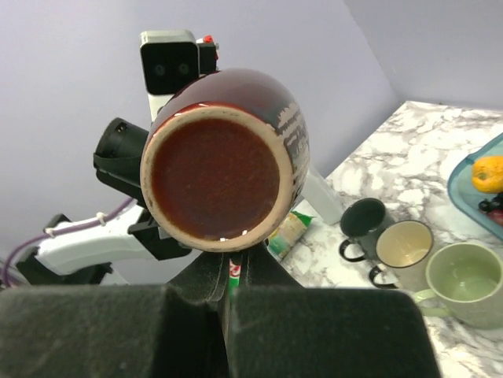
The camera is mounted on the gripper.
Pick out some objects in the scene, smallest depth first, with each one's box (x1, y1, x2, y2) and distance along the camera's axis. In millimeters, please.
light green mug: [413, 243, 503, 328]; 451 mm
blue plate: [447, 133, 503, 240]; 486 mm
cream and black mug: [369, 220, 436, 291]; 534 mm

